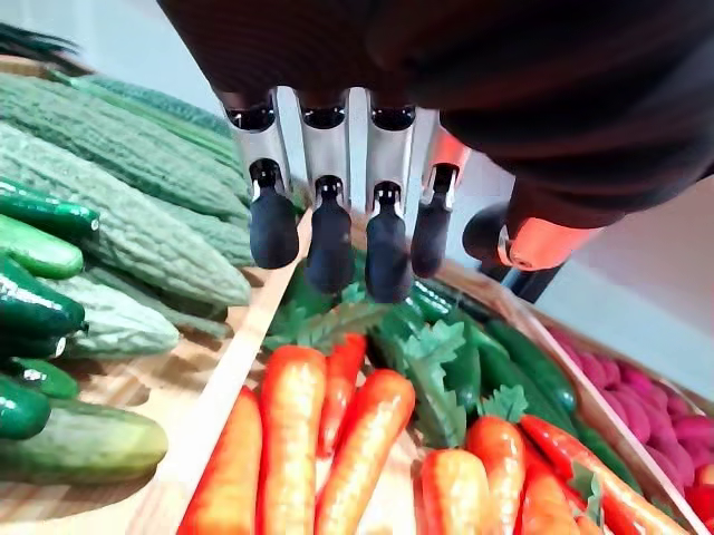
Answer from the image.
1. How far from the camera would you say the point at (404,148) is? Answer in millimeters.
111 mm
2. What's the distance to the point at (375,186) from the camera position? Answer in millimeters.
123 mm
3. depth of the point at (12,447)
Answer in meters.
0.113 m
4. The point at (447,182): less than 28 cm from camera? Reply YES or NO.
YES
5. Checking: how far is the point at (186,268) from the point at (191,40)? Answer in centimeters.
15.0 cm
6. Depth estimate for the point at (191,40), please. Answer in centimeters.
6.7 cm
